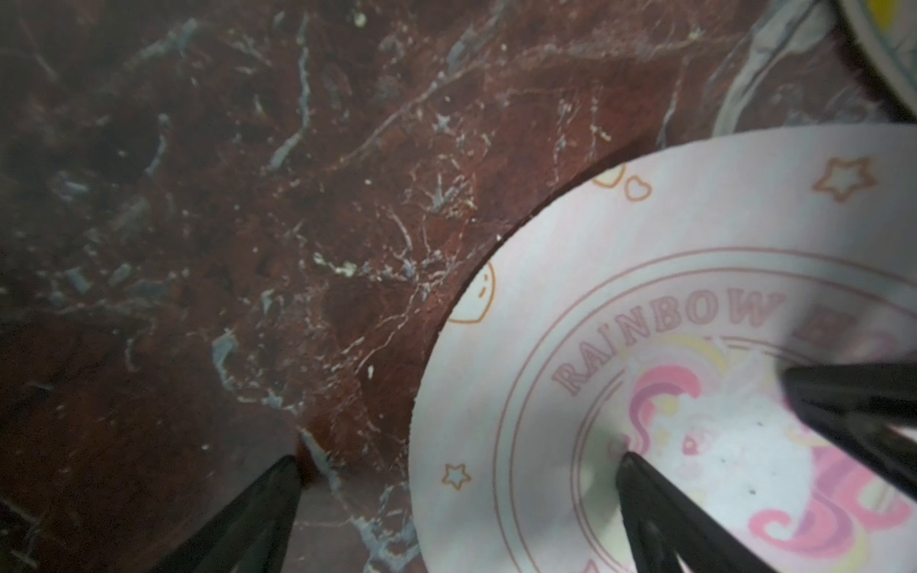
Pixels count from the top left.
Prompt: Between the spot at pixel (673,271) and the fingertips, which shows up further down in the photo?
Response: The fingertips

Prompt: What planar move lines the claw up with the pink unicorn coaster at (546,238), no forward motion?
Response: Right 2.4 centimetres, up 5.9 centimetres

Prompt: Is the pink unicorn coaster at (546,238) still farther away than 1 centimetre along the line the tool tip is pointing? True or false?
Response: True

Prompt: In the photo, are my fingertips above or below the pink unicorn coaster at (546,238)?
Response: Below

